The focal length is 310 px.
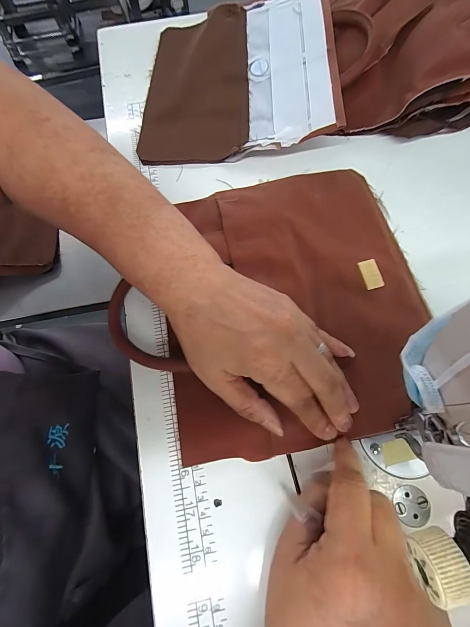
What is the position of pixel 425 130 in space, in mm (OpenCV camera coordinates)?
(206, -198, 330)

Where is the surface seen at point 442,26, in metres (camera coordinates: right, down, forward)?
(0.207, -0.285, 0.302)

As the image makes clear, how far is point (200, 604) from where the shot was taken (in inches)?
7.72

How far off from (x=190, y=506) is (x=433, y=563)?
0.160 m

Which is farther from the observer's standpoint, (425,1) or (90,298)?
(90,298)

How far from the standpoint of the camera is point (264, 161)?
1.102 ft

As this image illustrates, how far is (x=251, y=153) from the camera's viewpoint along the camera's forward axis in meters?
0.332

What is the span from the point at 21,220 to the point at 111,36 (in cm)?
34.3

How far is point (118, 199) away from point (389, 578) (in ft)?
0.869

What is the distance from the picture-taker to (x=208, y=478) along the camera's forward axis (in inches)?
8.74

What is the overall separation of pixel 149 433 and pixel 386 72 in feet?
1.413

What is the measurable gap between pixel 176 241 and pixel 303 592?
211mm

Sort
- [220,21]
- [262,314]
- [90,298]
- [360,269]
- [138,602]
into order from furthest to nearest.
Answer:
[90,298], [220,21], [138,602], [360,269], [262,314]

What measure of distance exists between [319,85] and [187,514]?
423 millimetres

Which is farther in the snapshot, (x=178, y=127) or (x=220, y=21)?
(x=220, y=21)

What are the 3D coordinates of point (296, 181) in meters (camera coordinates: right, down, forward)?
(0.064, -0.137, 0.318)

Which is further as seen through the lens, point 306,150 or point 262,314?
point 306,150

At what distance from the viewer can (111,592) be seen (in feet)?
0.982

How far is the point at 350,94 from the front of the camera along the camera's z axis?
1.132ft

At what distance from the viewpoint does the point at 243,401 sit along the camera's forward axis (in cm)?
21.2

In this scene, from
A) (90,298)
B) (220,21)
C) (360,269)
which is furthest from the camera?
(90,298)

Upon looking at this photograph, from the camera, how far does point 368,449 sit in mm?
228

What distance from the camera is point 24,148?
0.214 metres
